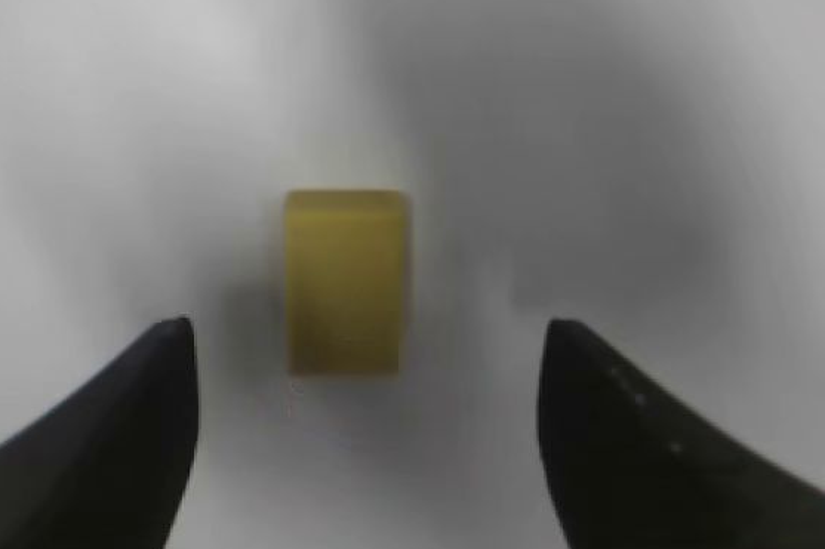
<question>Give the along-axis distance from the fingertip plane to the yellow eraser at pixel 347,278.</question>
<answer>15mm</answer>
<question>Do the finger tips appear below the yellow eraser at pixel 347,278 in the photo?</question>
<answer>yes</answer>
